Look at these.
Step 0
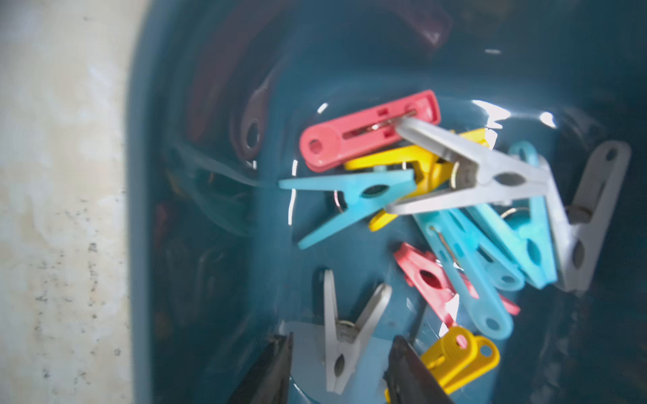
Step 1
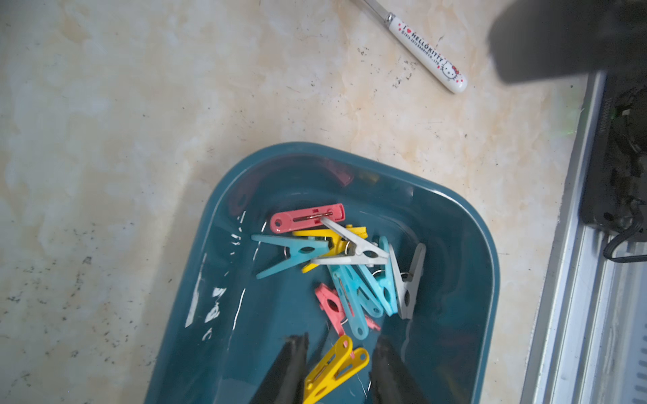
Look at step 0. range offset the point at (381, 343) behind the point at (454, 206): 3.1 centimeters.
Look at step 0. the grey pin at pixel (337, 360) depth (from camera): 10.9 centimeters.
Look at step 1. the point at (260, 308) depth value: 16.5 centimeters.
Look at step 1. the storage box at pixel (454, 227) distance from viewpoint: 14.0 centimeters.
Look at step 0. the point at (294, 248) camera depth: 10.8 centimeters.
